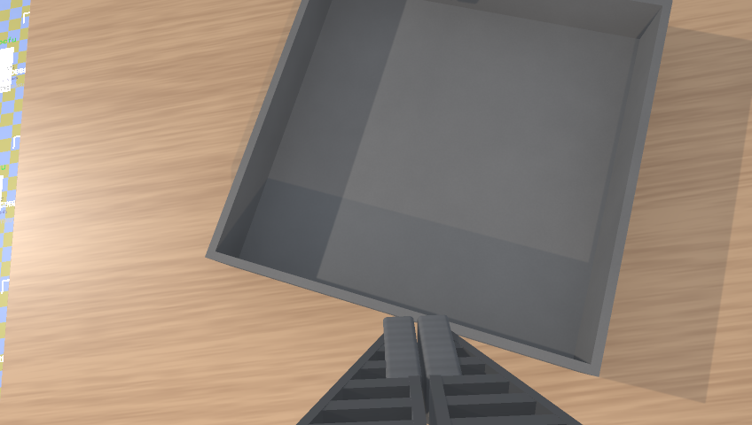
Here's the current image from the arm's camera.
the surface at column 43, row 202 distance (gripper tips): 23.8 centimetres
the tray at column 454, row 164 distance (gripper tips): 12.6 centimetres
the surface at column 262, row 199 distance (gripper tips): 14.1 centimetres
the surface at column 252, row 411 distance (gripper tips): 12.9 centimetres
